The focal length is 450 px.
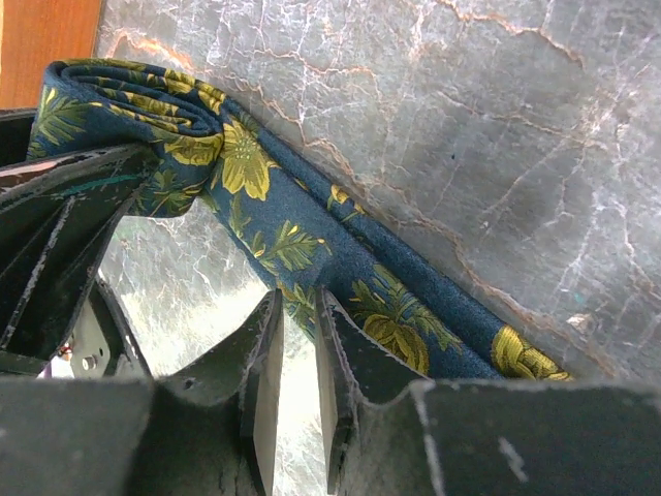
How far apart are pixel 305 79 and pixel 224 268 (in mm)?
90

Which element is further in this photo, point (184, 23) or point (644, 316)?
point (184, 23)

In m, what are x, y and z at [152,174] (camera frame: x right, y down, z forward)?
(-0.065, -0.027, 0.159)

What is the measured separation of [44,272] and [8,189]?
0.109ft

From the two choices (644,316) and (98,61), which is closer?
(644,316)

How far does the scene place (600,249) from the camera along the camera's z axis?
0.101 meters

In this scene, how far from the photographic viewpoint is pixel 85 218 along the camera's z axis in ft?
0.460

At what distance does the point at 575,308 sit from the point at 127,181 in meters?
0.138

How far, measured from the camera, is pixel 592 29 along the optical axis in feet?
0.319

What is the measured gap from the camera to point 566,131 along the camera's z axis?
4.05 inches

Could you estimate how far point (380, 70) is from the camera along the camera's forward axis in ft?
0.435

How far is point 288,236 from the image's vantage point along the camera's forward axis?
156mm

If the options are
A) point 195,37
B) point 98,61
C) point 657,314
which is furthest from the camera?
point 195,37

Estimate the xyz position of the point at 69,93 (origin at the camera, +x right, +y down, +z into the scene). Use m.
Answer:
(-0.078, -0.046, 0.128)

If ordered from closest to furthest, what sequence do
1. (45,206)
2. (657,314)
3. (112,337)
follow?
(657,314), (45,206), (112,337)

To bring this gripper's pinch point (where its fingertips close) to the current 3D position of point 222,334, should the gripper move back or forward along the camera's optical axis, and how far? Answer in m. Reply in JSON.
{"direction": "forward", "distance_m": 0.058}

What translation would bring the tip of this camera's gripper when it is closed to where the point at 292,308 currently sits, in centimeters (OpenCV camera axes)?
(-0.3, 0.5, 1.3)

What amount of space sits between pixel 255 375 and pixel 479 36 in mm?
96

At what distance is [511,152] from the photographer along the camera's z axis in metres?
0.111

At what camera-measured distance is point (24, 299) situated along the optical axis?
12.2cm

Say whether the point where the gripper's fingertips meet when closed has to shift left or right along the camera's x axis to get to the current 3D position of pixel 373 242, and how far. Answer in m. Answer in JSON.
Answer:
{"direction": "right", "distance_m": 0.024}

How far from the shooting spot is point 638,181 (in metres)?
0.095

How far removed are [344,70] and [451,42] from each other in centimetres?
3.6

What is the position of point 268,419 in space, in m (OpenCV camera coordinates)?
(-0.014, 0.038, 0.098)

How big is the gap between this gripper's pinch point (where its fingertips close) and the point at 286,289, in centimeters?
1.3

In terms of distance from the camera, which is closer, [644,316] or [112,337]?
[644,316]
